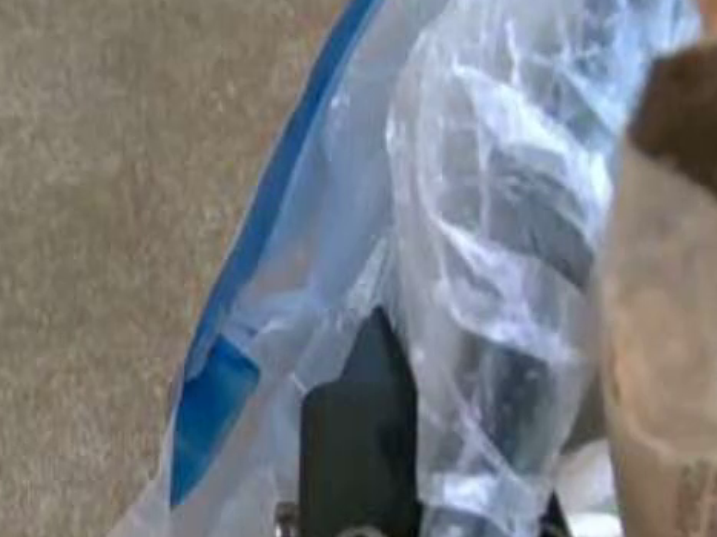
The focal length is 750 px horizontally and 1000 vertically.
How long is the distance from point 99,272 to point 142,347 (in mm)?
41

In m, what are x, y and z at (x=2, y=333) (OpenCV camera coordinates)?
(-0.186, 0.026, 0.384)

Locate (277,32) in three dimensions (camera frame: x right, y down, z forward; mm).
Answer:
(-55, -117, 518)

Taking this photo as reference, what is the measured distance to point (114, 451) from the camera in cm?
38.0

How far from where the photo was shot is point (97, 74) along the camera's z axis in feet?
1.513

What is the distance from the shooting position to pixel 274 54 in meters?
0.511

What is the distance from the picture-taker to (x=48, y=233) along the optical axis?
41.3cm

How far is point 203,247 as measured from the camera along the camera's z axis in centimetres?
44.2

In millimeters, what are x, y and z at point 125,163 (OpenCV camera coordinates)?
(-138, -46, 445)

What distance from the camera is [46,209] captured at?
16.44 inches

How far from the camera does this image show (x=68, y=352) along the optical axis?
1.284 feet

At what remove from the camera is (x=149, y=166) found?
450 mm

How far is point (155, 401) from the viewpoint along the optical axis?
0.398 meters
